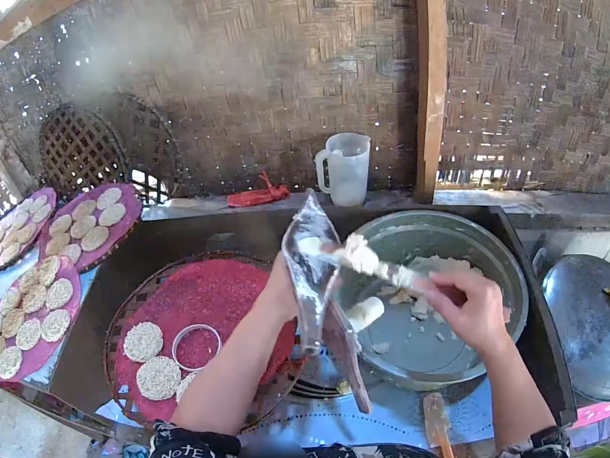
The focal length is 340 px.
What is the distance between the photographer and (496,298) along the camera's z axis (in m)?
0.329

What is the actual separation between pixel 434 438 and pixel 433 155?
0.629 meters

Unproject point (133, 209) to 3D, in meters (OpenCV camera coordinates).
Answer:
(-0.424, -0.049, 0.751)

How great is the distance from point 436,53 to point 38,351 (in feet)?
3.358

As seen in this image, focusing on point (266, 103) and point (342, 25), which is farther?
point (266, 103)

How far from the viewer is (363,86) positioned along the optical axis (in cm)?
73.9

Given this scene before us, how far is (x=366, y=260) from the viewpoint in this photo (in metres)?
0.365

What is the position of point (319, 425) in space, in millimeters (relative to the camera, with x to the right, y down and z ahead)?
(37, 393, 590)

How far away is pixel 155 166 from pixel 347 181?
57.1cm

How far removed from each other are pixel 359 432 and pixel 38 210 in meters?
1.117

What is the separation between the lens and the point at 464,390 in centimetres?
59.3

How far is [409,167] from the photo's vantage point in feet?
2.891

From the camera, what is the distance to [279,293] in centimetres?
39.0

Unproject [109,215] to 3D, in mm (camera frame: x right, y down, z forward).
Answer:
(-499, -37, 754)

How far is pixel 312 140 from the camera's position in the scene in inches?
33.93

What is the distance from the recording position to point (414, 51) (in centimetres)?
66.3

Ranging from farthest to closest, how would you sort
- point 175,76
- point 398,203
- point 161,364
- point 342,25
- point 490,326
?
point 398,203 > point 175,76 > point 342,25 > point 161,364 > point 490,326

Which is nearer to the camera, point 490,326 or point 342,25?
point 490,326

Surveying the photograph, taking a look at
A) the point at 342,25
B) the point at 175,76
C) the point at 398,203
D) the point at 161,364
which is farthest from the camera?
the point at 398,203

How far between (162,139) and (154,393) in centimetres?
68.2

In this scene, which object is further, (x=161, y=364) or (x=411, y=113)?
(x=411, y=113)

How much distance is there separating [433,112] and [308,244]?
0.492 metres

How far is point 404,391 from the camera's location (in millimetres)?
614
